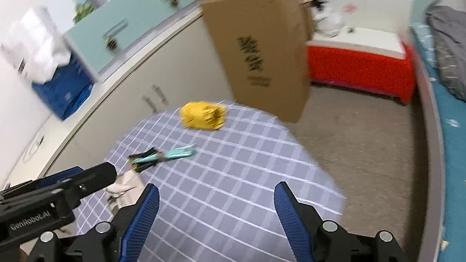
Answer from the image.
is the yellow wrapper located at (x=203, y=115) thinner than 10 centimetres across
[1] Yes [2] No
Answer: [1]
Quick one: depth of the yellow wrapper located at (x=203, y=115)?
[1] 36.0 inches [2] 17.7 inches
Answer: [2]
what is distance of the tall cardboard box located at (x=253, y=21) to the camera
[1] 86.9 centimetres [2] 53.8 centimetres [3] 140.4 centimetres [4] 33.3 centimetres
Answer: [1]
